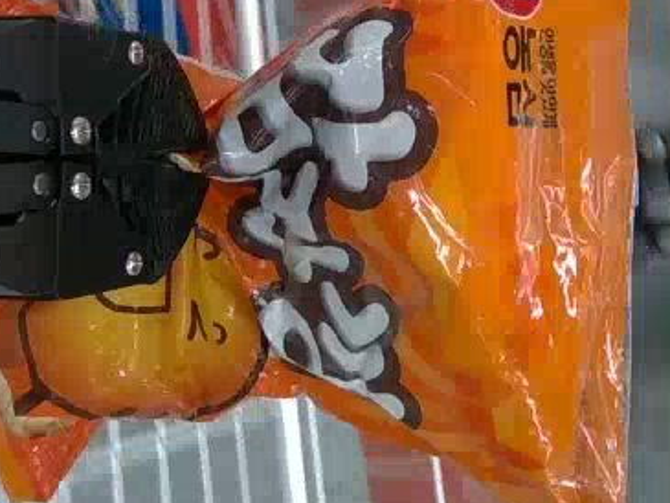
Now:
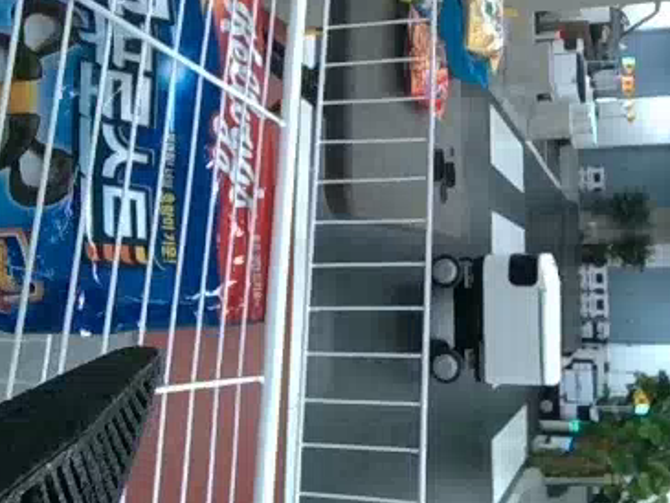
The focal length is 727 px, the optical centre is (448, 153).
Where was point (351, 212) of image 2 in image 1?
hidden
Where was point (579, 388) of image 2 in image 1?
out of view
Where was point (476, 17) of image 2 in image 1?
out of view
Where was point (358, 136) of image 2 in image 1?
out of view
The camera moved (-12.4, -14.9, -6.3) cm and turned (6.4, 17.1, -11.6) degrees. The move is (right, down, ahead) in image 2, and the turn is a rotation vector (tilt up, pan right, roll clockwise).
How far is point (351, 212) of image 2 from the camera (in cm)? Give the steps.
In image 1: hidden, so can't triangulate
Estimated depth ~ 106.2 cm
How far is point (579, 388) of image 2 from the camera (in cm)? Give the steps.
In image 1: out of view, so can't triangulate
Estimated depth ~ 789.7 cm
